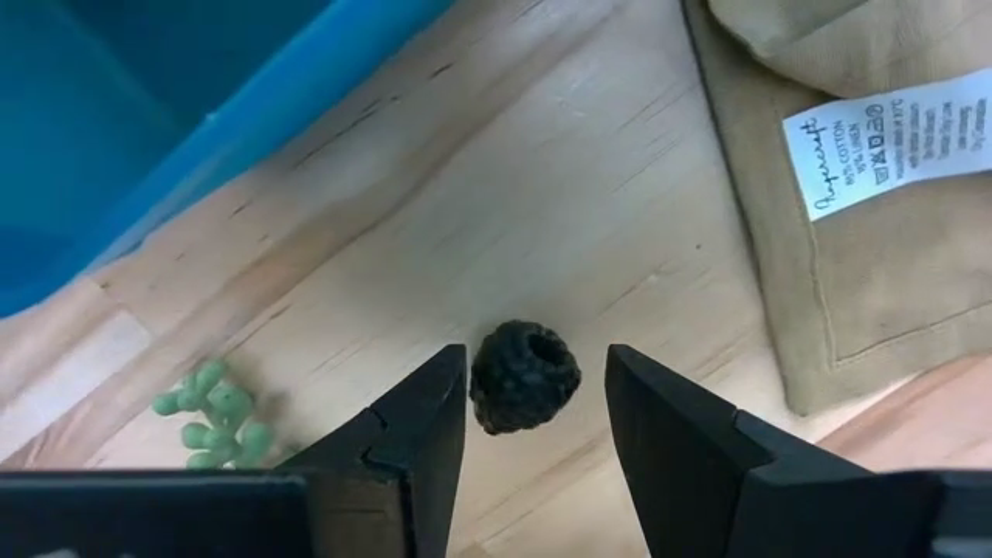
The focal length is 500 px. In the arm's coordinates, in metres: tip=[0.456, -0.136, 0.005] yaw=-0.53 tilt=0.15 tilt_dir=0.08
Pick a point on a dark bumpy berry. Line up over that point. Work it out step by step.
Dark bumpy berry: pixel (524, 369)
Where the gripper would land: (545, 371)
Gap right in the picture ~ -0.005 m
Gap up in the picture ~ 0.001 m
Picture right, in the arm's axes = (cos(yaw), sin(yaw)) = (cos(-0.53), sin(-0.53)) = (0.863, -0.506)
Picture up, in the arm's axes = (-sin(yaw), cos(yaw)) = (0.506, 0.863)
Move = gap right * picture right + gap up * picture up = -0.005 * (0.863, -0.506) + 0.001 * (0.506, 0.863) = (-0.004, 0.003) m
Target = tip + move = (0.456, -0.136) + (-0.004, 0.003) = (0.452, -0.133) m
Distance to move = sqrt((-0.004)**2 + 0.003**2) = 0.005 m
Lined up before the move (within 0.02 m)? 0.005 < 0.02, so yes
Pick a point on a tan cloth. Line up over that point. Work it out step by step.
Tan cloth: pixel (876, 276)
Where the gripper would land: (545, 371)
Gap right in the picture ~ 0.085 m
Gap up in the picture ~ 0.015 m
Picture right, in the arm's axes = (cos(yaw), sin(yaw)) = (cos(-0.53), sin(-0.53)) = (0.863, -0.506)
Picture up, in the arm's axes = (-sin(yaw), cos(yaw)) = (0.506, 0.863)
Move = gap right * picture right + gap up * picture up = 0.085 * (0.863, -0.506) + 0.015 * (0.506, 0.863) = (0.081, -0.030) m
Target = tip + move = (0.456, -0.136) + (0.081, -0.030) = (0.537, -0.166) m
Distance to move = sqrt(0.081**2 + (-0.030)**2) = 0.086 m
Lined up before the move (within 0.02 m)? 0.086 >= 0.02, so no
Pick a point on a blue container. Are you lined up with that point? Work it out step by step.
Blue container: pixel (160, 90)
Where the gripper would land: (545, 371)
Gap right in the picture ~ -0.075 m
Gap up in the picture ~ 0.058 m
Picture right, in the arm's axes = (cos(yaw), sin(yaw)) = (cos(-0.53), sin(-0.53)) = (0.863, -0.506)
Picture up, in the arm's axes = (-sin(yaw), cos(yaw)) = (0.506, 0.863)
Move = gap right * picture right + gap up * picture up = -0.075 * (0.863, -0.506) + 0.058 * (0.506, 0.863) = (-0.035, 0.088) m
Target = tip + move = (0.456, -0.136) + (-0.035, 0.088) = (0.421, -0.048) m
Distance to move = sqrt((-0.035)**2 + 0.088**2) = 0.095 m
Lined up (within 0.02 m)? 0.095 >= 0.02, so no
